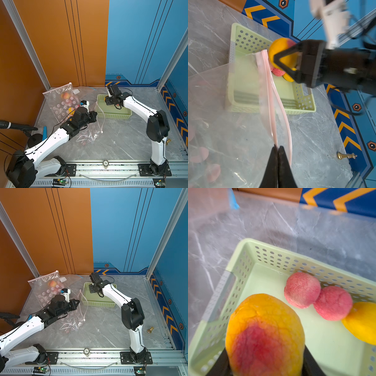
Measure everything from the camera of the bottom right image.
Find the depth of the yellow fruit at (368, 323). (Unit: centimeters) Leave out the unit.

18.8

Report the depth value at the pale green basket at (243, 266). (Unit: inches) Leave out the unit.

7.8

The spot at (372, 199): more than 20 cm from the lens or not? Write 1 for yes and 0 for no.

1

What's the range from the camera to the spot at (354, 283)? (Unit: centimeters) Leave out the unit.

19.6

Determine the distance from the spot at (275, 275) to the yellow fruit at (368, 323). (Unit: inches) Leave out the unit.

7.0

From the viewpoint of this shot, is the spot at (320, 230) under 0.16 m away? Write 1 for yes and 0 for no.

0

